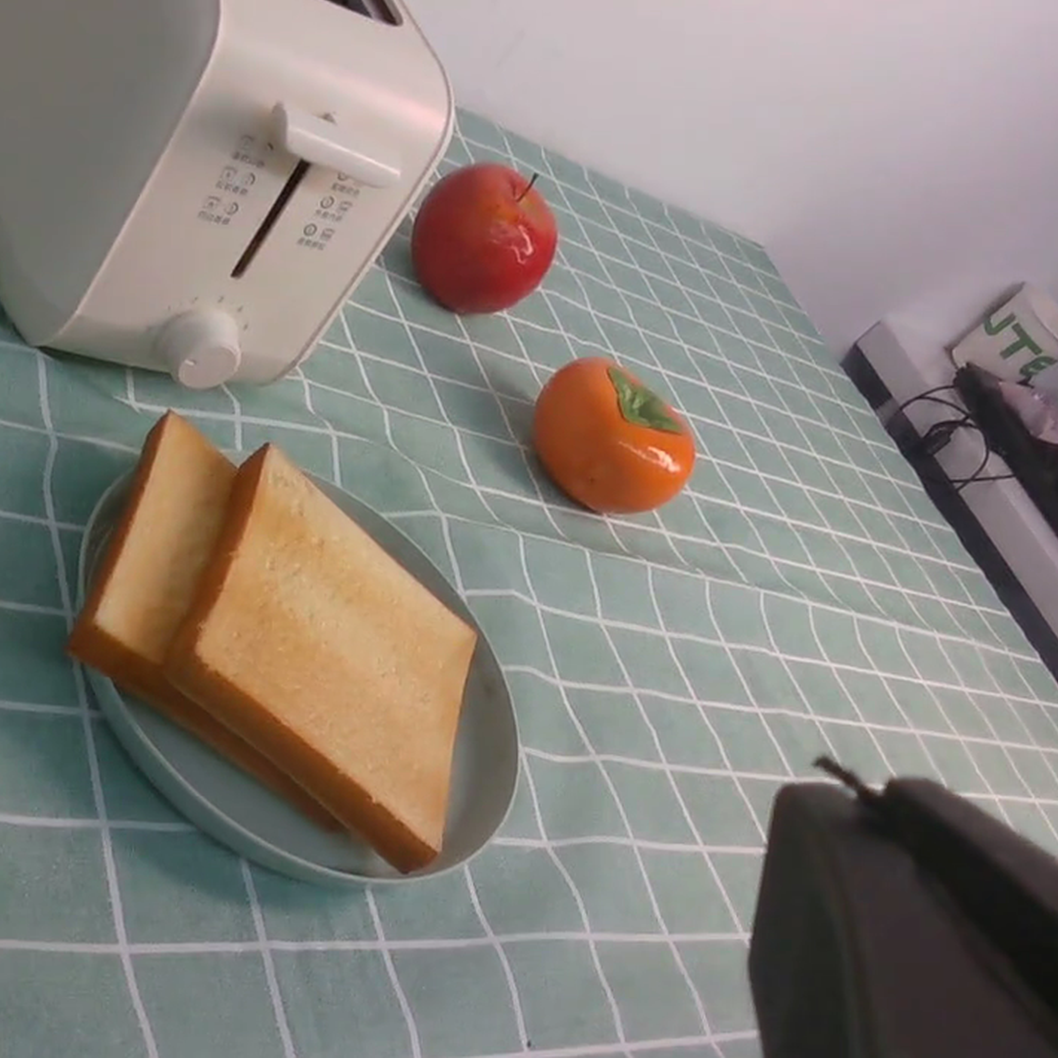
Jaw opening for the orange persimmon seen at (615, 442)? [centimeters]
8.7 cm.
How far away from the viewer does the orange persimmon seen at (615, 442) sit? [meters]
0.676 m.
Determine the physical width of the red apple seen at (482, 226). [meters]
0.080 m.
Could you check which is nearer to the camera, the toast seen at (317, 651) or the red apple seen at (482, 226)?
The toast.
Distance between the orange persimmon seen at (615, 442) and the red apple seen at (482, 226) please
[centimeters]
14.0 cm.
